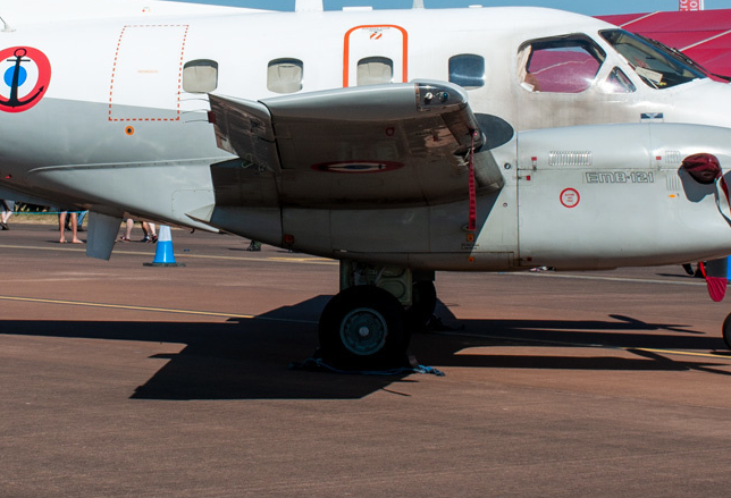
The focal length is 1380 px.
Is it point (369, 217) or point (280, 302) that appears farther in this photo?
point (280, 302)

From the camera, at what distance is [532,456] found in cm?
847

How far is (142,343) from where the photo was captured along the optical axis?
1356 centimetres

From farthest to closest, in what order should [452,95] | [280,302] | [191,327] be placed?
1. [280,302]
2. [191,327]
3. [452,95]

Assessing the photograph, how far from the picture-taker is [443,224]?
11703 millimetres

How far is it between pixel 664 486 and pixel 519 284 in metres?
13.7

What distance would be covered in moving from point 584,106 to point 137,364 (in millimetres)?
4452

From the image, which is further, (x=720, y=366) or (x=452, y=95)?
(x=720, y=366)

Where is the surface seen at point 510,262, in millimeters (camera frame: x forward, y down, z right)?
(11759, 104, 1202)

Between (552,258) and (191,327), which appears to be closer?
(552,258)

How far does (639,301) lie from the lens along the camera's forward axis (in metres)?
18.9

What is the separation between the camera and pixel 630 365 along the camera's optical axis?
41.3 feet

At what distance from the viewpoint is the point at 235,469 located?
792 cm

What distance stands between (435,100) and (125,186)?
156 inches

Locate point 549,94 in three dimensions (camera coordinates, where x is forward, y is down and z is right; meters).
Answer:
(12.02, -1.34, 1.59)

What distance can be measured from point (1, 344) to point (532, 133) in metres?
5.46

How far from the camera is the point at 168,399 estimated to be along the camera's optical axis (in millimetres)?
10213

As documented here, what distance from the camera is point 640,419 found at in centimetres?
983

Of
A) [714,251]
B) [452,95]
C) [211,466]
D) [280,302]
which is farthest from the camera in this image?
[280,302]

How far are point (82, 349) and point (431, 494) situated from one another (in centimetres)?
630

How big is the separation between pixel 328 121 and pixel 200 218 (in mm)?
2369

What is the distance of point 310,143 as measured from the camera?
11061mm

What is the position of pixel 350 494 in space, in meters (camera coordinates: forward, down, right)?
(7.38, 1.27, -0.09)
